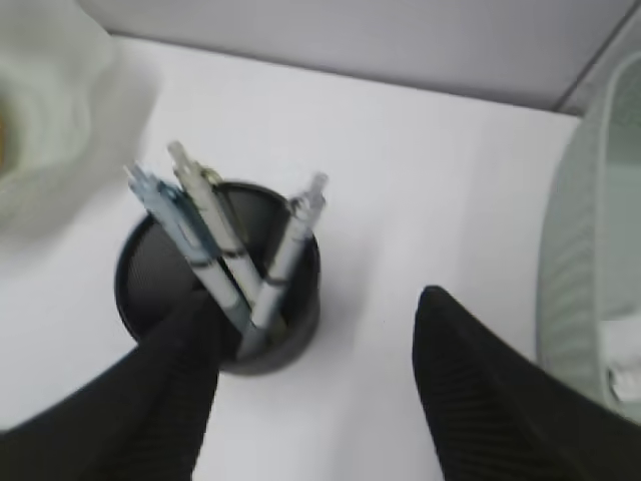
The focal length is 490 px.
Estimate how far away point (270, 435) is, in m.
0.261
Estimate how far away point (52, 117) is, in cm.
34.5
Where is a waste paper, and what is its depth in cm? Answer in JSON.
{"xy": [627, 378], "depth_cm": 26.9}
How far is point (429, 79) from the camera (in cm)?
34.3
